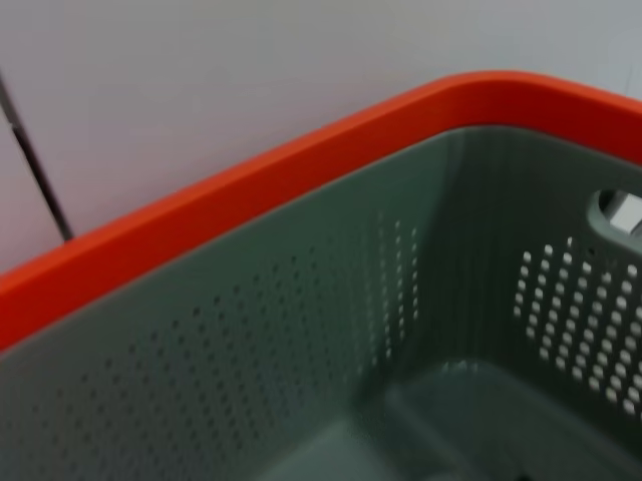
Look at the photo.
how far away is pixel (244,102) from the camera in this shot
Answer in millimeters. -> 257 mm from the camera.
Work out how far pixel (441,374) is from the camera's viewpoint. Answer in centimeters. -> Approximately 38.5 cm.
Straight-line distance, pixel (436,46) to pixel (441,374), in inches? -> The distance is about 7.8 in.
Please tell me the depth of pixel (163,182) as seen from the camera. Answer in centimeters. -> Maybe 25.3 cm.
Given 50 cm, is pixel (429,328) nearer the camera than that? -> Yep
